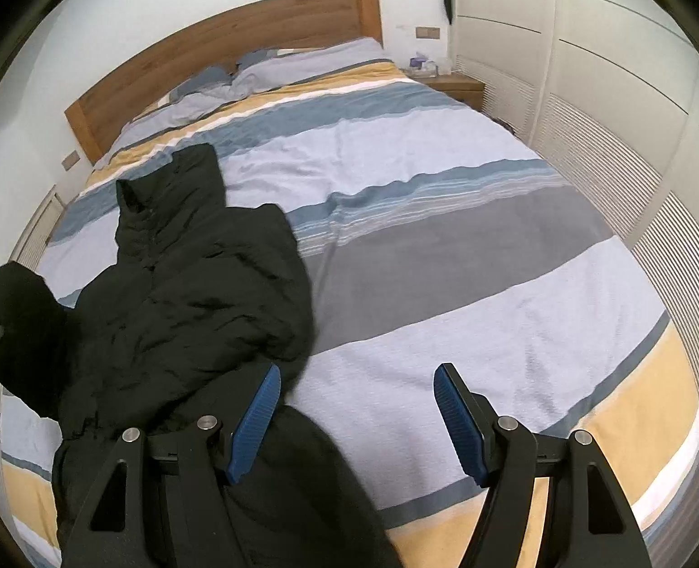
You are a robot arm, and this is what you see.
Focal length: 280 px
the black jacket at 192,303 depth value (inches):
11
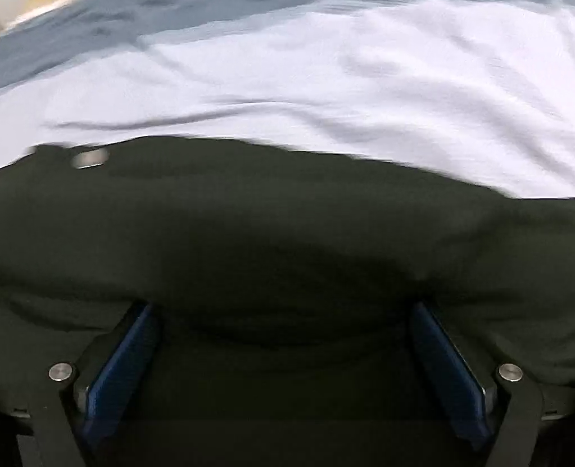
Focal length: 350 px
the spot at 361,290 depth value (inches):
4
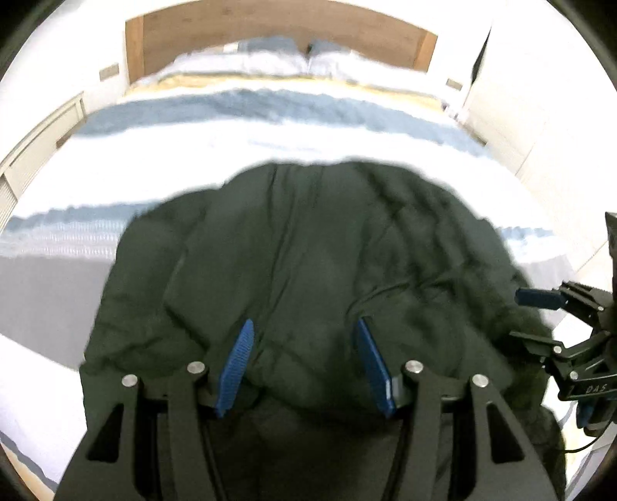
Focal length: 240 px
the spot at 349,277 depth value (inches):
6
